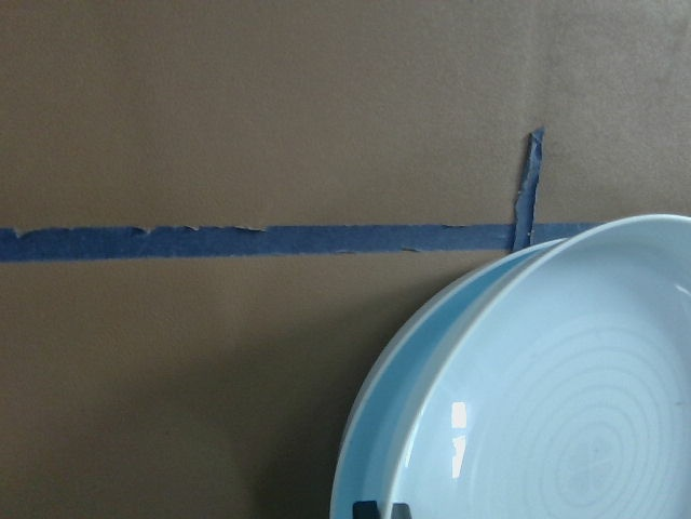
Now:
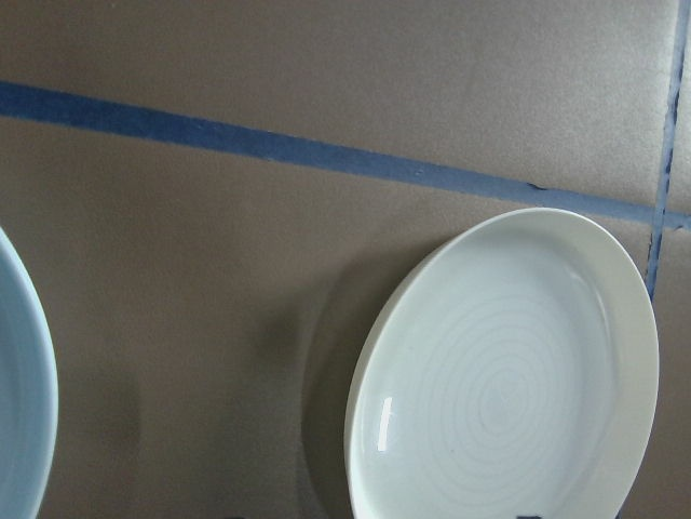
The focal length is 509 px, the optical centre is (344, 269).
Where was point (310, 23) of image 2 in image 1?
out of view
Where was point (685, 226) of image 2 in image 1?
out of view
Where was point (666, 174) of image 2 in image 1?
out of view
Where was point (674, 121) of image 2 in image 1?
out of view
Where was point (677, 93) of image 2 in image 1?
out of view
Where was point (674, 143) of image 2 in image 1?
out of view
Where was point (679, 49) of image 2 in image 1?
out of view
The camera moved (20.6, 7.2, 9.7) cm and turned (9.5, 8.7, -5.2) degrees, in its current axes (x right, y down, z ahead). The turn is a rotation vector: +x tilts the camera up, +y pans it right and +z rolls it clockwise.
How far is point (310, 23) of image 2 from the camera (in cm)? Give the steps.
In image 1: out of view, so can't triangulate
Estimated depth ~ 18.9 cm
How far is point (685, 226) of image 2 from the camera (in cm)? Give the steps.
In image 1: out of view, so can't triangulate
Estimated depth ~ 30.1 cm
